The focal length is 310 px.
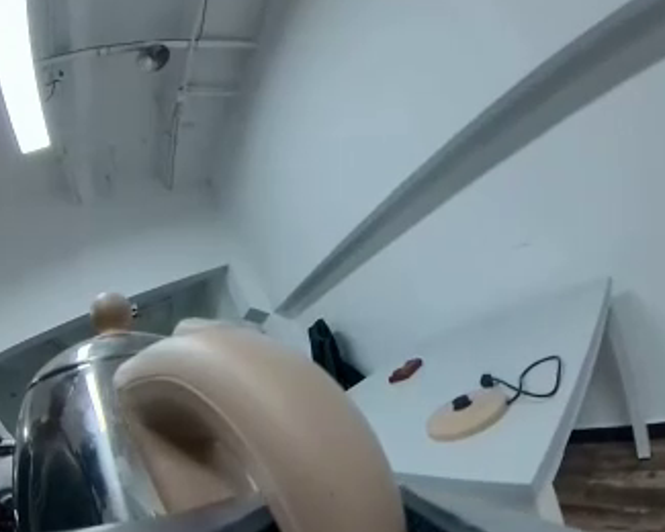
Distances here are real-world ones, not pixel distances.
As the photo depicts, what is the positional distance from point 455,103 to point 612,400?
134.2cm

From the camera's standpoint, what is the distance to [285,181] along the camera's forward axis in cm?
208.0

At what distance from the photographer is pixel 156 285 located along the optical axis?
2500mm

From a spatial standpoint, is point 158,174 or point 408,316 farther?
point 158,174

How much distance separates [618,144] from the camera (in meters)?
0.778

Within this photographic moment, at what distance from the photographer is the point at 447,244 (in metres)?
1.421

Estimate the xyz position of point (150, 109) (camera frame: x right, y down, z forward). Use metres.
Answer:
(-1.432, -1.289, 2.254)

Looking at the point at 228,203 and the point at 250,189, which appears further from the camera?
the point at 228,203

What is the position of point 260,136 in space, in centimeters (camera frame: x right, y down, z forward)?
(-50.0, -91.9, 215.5)

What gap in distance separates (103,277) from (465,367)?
9.131 feet

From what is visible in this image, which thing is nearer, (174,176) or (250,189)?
(250,189)

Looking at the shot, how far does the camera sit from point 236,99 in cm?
228.2

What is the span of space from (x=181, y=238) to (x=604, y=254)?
9.928 feet

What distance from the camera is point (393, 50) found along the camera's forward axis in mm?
1216

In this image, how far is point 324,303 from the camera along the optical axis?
7.825 feet

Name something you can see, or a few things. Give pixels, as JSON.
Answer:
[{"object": "handle", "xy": [293, 445]}]

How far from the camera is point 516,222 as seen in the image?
113.5cm

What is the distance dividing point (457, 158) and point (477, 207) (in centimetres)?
22.7
